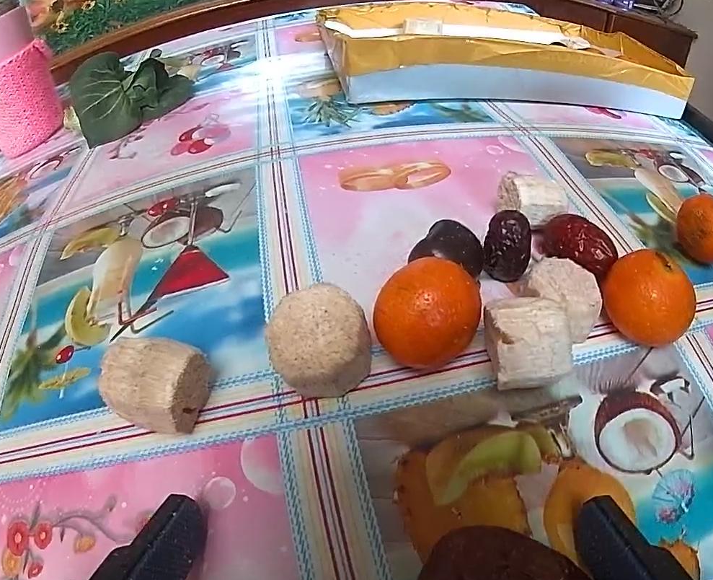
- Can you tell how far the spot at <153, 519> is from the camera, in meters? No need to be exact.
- About 0.09 m.
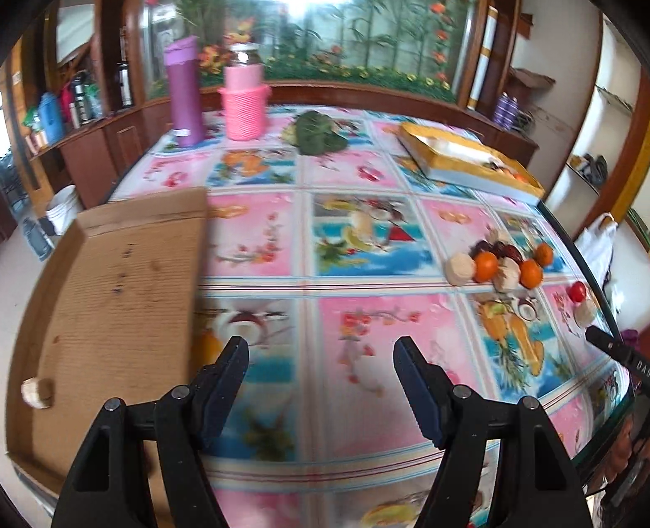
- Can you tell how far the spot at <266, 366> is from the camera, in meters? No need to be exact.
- About 0.16 m.
